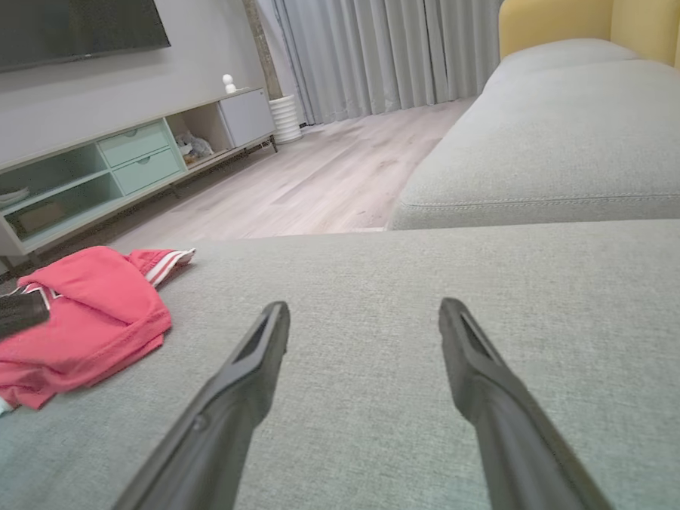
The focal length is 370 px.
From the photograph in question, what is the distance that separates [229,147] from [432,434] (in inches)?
108.91

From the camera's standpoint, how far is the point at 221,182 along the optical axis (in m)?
2.599

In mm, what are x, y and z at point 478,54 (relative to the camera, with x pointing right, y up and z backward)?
(1132, 1639, -3089)

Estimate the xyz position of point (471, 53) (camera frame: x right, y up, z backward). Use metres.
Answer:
(1.081, 1.653, -3.108)

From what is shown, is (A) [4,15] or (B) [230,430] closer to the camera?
(B) [230,430]

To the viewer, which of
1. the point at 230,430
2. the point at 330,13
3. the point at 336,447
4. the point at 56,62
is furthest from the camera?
the point at 330,13

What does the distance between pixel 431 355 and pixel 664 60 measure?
5.005 feet

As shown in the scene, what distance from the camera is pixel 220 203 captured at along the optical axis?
7.023ft

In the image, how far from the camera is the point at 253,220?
171.9 cm

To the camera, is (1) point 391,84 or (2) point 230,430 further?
(1) point 391,84

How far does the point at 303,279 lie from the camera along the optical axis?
0.325 meters

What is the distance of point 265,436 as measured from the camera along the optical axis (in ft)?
0.609

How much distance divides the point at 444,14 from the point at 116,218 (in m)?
2.892

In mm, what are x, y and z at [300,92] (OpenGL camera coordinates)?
(-395, 1619, -3858)

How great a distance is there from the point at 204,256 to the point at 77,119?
2.207 meters

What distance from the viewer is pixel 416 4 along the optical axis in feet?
10.177

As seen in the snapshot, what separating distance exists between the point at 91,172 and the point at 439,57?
274.4cm

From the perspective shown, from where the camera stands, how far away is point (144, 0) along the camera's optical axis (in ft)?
7.810

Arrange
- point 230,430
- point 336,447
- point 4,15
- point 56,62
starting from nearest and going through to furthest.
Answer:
point 230,430 < point 336,447 < point 4,15 < point 56,62

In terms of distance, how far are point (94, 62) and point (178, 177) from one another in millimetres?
772

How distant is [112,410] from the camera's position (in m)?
0.238

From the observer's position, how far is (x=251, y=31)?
10.242 ft

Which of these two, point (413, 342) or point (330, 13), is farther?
point (330, 13)
